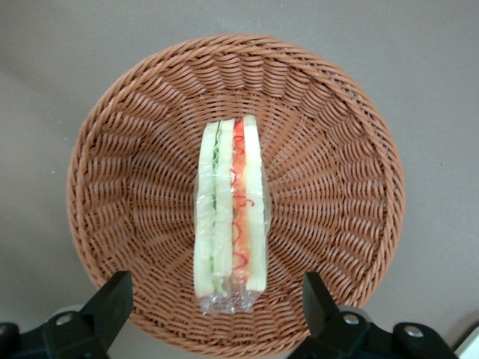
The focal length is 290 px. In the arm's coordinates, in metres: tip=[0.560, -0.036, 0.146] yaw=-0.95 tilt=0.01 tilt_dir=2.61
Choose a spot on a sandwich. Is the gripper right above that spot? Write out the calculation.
Sandwich: at (230, 206)
Where the gripper would land: (222, 260)
Gap right in the image ≈ 0.004 m
Gap up in the image ≈ 0.028 m
Image right, in the arm's axes = (cos(yaw), sin(yaw)) = (cos(-0.95), sin(-0.95)) = (0.582, -0.813)
Image up, in the arm's axes = (-sin(yaw), cos(yaw)) = (0.813, 0.582)
Move = gap right · image right + gap up · image up = 0.004 · (0.582, -0.813) + 0.028 · (0.813, 0.582) = (0.025, 0.013) m
New position = tip + move = (0.560, -0.036) + (0.025, 0.013) = (0.585, -0.023) m
Distance to move = √(0.025² + 0.013²) = 0.028 m
Lined up (within 0.02 m)? 0.028 ≥ 0.02, so no
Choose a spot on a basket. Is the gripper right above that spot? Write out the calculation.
Basket: at (340, 187)
Where the gripper would land: (222, 260)
Gap right in the image ≈ 0.111 m
Gap up in the image ≈ 0.025 m
Image right, in the arm's axes = (cos(yaw), sin(yaw)) = (cos(-0.95), sin(-0.95)) = (0.582, -0.813)
Image up, in the arm's axes = (-sin(yaw), cos(yaw)) = (0.813, 0.582)
Move = gap right · image right + gap up · image up = 0.111 · (0.582, -0.813) + 0.025 · (0.813, 0.582) = (0.085, -0.076) m
New position = tip + move = (0.560, -0.036) + (0.085, -0.076) = (0.645, -0.112) m
Distance to move = √(0.085² + (-0.076)²) = 0.114 m
Lined up (within 0.02 m)? 0.114 ≥ 0.02, so no
